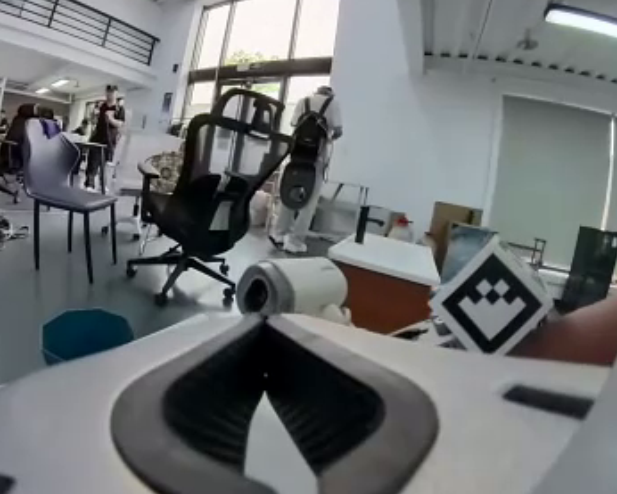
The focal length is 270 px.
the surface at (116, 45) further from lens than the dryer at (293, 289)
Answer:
yes
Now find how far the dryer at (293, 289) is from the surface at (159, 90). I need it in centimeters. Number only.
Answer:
650.7
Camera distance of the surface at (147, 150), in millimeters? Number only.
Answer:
1574
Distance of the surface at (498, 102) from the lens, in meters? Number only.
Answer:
2.945
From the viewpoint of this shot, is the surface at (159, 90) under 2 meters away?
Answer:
no
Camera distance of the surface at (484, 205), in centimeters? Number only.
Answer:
326.9
